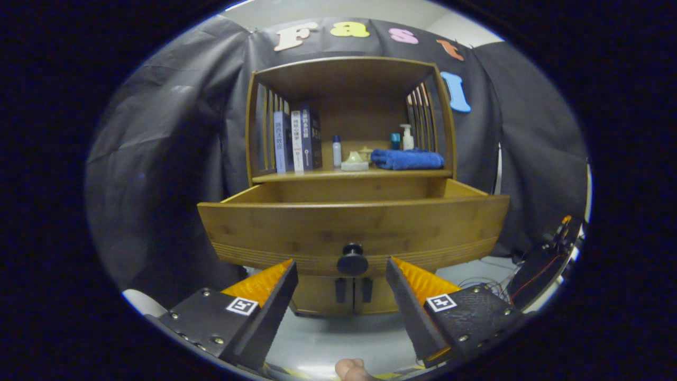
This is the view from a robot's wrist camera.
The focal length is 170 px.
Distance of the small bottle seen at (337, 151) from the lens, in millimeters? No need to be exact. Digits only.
629
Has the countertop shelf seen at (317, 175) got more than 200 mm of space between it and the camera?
Yes.
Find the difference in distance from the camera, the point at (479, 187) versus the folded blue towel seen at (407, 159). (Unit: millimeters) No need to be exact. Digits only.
374
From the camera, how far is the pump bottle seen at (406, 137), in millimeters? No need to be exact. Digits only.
610
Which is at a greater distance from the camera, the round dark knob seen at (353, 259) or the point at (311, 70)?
point at (311, 70)
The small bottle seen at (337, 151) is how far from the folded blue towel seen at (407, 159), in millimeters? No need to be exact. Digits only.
302
